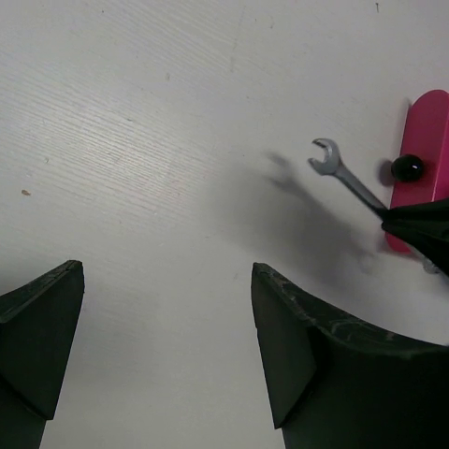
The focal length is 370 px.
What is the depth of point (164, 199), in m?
0.32
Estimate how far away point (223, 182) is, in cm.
34.0
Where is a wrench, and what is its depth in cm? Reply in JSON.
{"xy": [332, 166], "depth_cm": 29.9}
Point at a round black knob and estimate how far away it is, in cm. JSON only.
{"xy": [407, 168], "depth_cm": 38.1}
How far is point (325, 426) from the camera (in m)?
0.07
